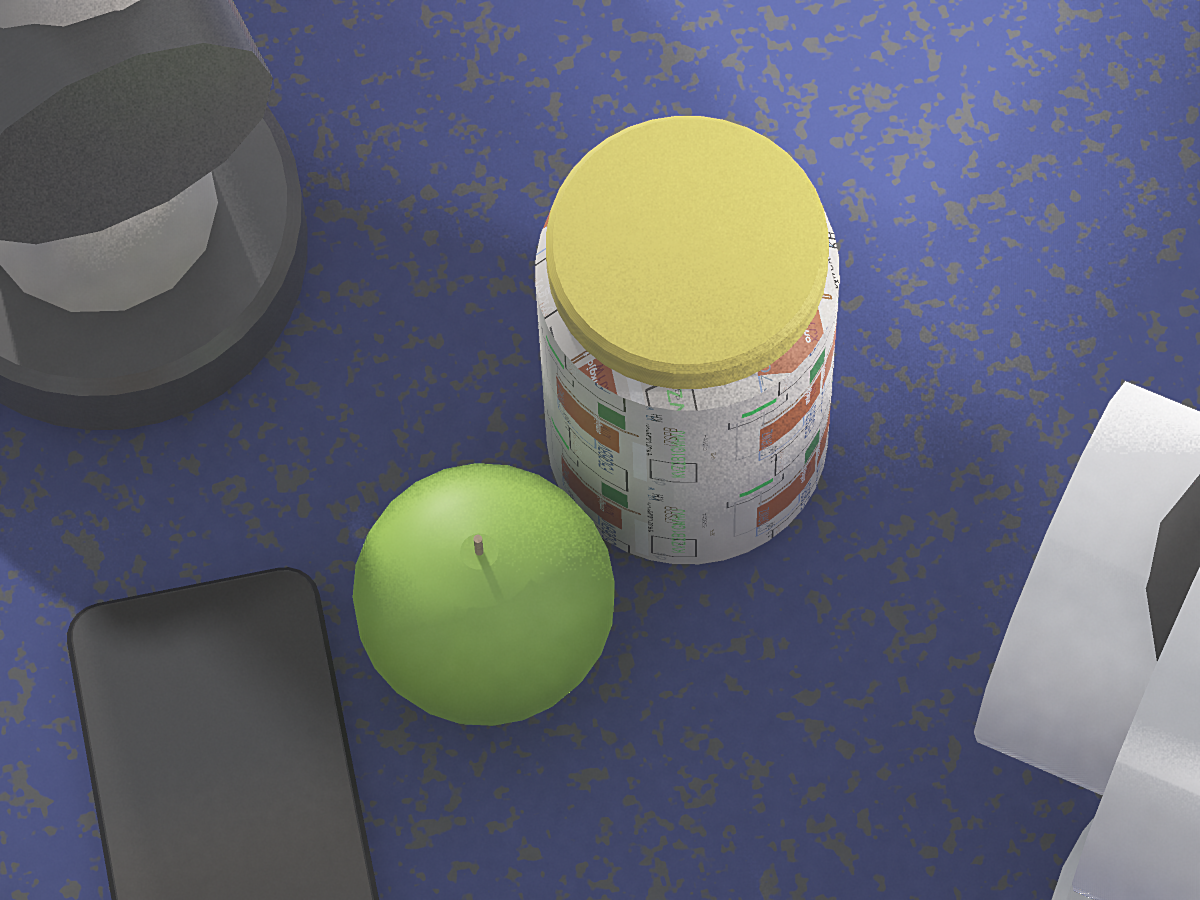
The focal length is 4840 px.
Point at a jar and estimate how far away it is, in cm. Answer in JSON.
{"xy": [687, 338], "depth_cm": 132.4}
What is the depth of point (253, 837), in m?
1.417
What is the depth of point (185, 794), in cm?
142.2
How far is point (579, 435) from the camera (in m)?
1.391
